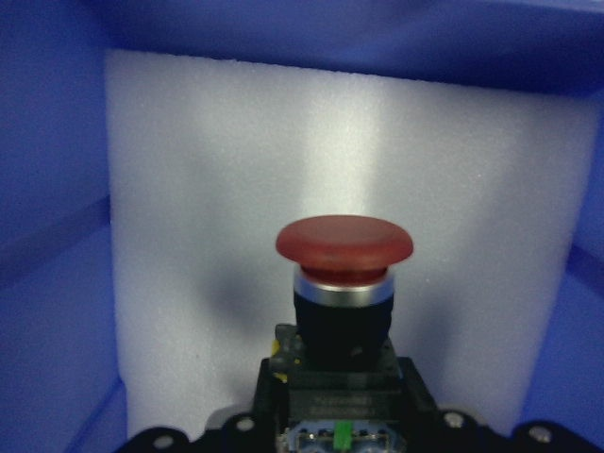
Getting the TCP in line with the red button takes 0 centimetres right and 5 centimetres up.
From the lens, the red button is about 13 centimetres away.
